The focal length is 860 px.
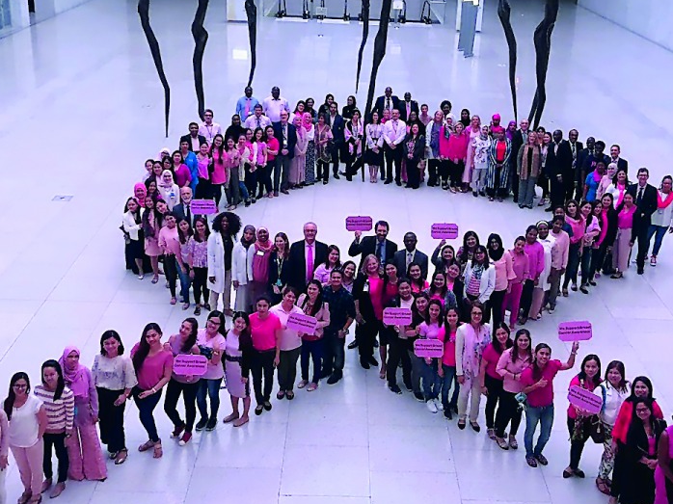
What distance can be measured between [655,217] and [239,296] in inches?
219

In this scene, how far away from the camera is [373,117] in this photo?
47.5 feet

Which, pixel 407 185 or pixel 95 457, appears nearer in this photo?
pixel 95 457

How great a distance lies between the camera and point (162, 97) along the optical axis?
1921 cm

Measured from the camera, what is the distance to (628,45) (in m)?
28.5

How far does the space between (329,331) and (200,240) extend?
2.09 m

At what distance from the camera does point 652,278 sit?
36.7 ft

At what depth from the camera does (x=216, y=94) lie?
19.5m

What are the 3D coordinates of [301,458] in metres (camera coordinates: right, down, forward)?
(-0.30, 1.78, 7.41)

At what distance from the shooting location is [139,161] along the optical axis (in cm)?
1525

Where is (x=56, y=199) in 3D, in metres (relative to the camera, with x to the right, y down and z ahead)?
(-4.27, -0.79, 13.42)

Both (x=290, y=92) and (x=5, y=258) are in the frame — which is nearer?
(x=5, y=258)

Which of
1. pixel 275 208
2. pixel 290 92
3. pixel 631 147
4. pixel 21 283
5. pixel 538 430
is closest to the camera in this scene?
pixel 538 430

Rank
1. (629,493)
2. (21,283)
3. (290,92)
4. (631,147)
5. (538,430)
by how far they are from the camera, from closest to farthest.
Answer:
(629,493) < (538,430) < (21,283) < (631,147) < (290,92)

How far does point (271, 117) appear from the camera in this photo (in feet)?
48.0

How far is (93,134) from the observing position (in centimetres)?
1686

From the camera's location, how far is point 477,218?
13112mm

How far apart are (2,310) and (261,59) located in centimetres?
1504

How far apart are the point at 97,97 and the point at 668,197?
13.3 metres

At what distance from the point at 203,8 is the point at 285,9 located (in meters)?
26.3

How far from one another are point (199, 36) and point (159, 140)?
10.00 m

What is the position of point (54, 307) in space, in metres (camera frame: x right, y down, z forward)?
(-3.18, 0.64, 9.91)

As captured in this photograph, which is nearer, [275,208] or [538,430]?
[538,430]
